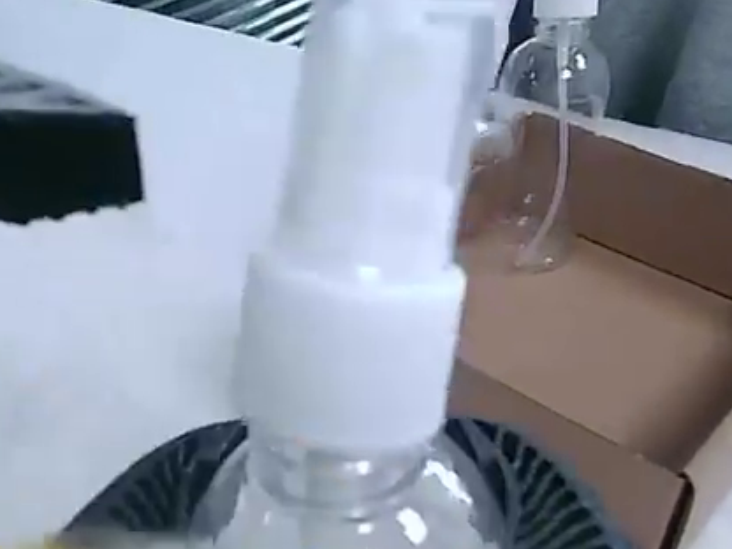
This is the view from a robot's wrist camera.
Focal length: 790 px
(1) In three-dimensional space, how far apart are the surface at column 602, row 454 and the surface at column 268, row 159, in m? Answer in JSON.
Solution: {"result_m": 0.321}
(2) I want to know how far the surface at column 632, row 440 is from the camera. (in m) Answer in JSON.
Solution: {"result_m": 0.286}
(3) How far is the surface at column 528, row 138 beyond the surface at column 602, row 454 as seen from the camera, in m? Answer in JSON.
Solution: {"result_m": 0.149}
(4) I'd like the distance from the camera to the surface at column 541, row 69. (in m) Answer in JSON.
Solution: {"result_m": 0.325}
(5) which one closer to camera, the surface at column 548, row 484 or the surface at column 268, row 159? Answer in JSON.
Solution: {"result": "surface at column 548, row 484"}
